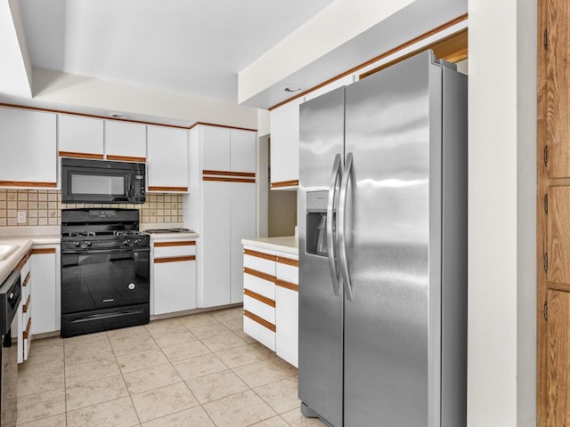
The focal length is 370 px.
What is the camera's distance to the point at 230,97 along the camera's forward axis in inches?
164

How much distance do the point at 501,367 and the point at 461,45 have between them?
5.34 ft

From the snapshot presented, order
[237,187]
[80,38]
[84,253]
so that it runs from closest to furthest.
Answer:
1. [80,38]
2. [84,253]
3. [237,187]

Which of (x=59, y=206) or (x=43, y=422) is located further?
(x=59, y=206)

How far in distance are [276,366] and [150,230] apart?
2.32 m

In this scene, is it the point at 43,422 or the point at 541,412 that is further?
the point at 43,422

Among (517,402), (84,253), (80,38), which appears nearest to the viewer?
(517,402)

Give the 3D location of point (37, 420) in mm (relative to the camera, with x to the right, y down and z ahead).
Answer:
(-1404, 1177, 2109)

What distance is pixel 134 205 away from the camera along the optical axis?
170 inches

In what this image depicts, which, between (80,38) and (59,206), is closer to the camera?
(80,38)

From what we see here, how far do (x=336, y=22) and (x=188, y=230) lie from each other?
294cm

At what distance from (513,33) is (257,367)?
8.35 feet

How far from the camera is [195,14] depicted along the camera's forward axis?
241cm

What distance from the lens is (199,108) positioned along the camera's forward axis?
4.12 meters

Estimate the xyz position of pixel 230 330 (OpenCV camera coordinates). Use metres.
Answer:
(-0.54, 1.15, 3.65)

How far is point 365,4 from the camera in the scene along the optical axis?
6.57 ft

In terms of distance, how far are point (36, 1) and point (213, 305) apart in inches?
123

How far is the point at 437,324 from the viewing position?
1.48 meters

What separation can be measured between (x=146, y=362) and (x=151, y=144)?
2.31 m

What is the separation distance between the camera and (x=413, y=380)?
1489mm

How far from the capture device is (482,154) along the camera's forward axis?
1451 millimetres

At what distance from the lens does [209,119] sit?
13.7ft

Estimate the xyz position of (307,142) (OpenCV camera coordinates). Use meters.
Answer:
(0.13, -0.40, 2.10)
